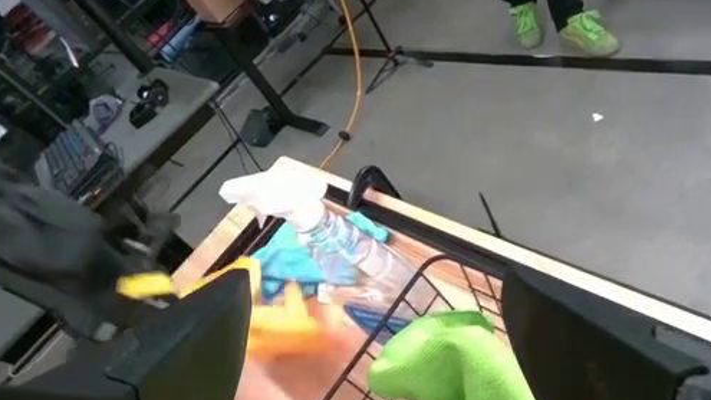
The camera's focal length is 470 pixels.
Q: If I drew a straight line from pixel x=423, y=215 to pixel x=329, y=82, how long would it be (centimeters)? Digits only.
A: 252.8
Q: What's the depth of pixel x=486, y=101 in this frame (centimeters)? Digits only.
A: 214.4
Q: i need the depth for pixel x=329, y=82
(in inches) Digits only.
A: 119.1
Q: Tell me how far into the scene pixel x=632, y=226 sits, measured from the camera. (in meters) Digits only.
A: 1.414
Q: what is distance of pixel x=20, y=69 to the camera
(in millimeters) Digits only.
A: 2958
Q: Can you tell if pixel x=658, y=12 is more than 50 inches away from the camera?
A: yes
